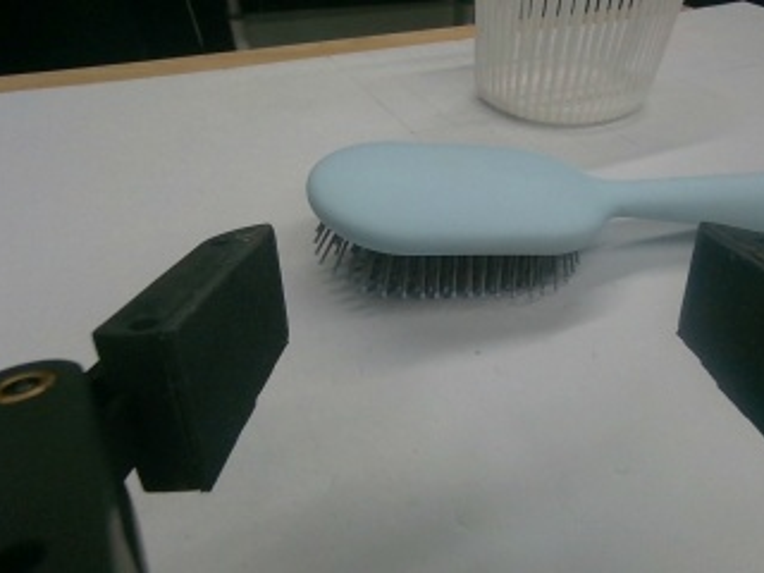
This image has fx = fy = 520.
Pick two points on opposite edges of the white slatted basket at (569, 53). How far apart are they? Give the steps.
True size ≈ 11.9 cm
Opposite edges: (476, 62), (657, 62)
Size in the image = 657 - 476 = 181 px
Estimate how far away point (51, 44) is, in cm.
131.9
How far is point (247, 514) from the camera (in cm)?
14.2
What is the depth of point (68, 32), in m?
1.313
